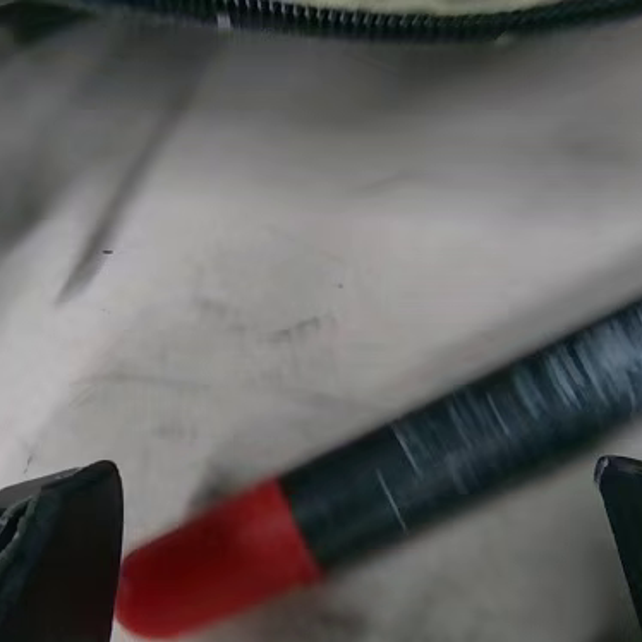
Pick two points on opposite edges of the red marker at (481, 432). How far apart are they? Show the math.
Actual span ~ 1.7 cm
Edge pixels: (460, 389), (507, 486)
Span in the image = sqrt((507 - 460)**2 + (486 - 389)**2) = 108 px
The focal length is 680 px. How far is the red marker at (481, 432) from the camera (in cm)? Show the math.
Distance from the camera = focal length * actual span / span in the image = 680 * 1.7 / 108 = 10.7 cm
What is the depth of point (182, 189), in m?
0.15
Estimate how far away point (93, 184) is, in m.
0.16
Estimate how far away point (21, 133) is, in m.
0.17
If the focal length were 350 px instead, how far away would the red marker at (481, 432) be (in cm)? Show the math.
Distance from the camera = focal length * actual span / span in the image = 350 * 1.7 / 108 = 5.5 cm
